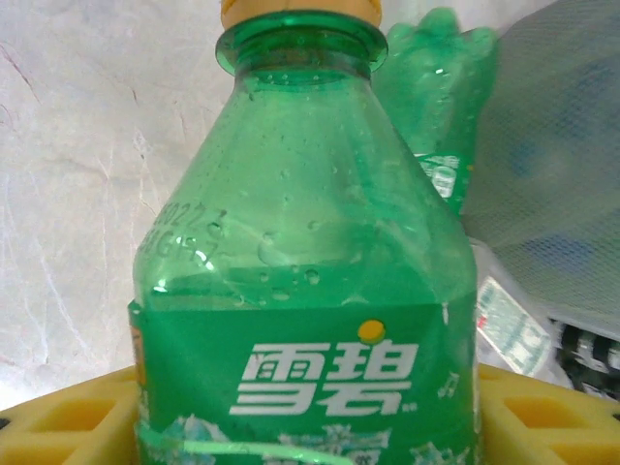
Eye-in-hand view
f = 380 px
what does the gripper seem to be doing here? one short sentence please it seems to be picking up or holding a green drink bottle.
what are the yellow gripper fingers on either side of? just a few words the green bottle with the label
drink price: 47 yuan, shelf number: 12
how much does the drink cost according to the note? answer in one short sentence the drink costs 47 yuan.
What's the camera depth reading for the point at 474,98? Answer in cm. ~19 cm
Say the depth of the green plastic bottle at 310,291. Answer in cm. ~5 cm
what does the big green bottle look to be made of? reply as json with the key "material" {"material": "plastic"}
